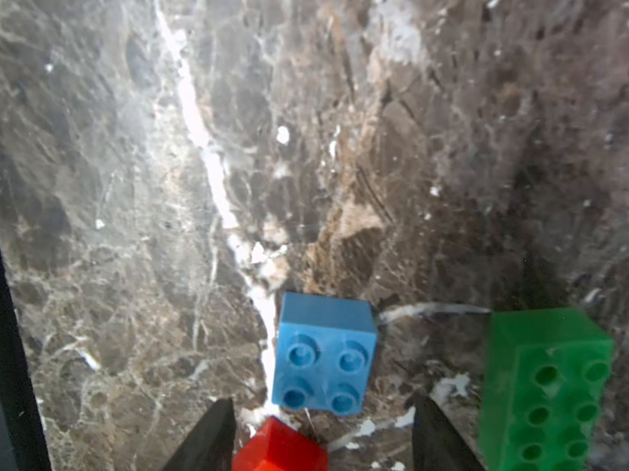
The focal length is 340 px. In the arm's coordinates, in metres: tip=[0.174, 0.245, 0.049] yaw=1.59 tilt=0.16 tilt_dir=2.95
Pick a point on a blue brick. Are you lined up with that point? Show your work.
Blue brick: pixel (326, 330)
Where the gripper would land: (317, 365)
Error right in the image ≈ 0.002 m
Error up in the image ≈ 0.012 m
Image right, in the arm's axes = (cos(yaw), sin(yaw)) = (cos(1.59), sin(1.59)) = (-0.019, 1.000)
Image up, in the arm's axes = (-sin(yaw), cos(yaw)) = (-1.000, -0.019)
Move = error right · image right + error up · image up = 0.002 · (-0.019, 1.000) + 0.012 · (-1.000, -0.019) = (-0.012, 0.002) m
Goal = tip + move = (0.174, 0.245) + (-0.012, 0.002) = (0.162, 0.247) m
Length of the move = √((-0.012)² + 0.002²) = 0.012 m
Lined up (within 0.02 m)? 0.012 < 0.02, so yes
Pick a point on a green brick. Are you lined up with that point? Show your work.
Green brick: pixel (550, 351)
Where the gripper would land: (317, 365)
Error right in the image ≈ 0.076 m
Error up in the image ≈ 0.007 m
Image right, in the arm's axes = (cos(yaw), sin(yaw)) = (cos(1.59), sin(1.59)) = (-0.019, 1.000)
Image up, in the arm's axes = (-sin(yaw), cos(yaw)) = (-1.000, -0.019)
Move = error right · image right + error up · image up = 0.076 · (-0.019, 1.000) + 0.007 · (-1.000, -0.019) = (-0.008, 0.076) m
Goal = tip + move = (0.174, 0.245) + (-0.008, 0.076) = (0.166, 0.321) m
Length of the move = √((-0.008)² + 0.076²) = 0.076 m
Lined up (within 0.02 m)? 0.076 ≥ 0.02, so no
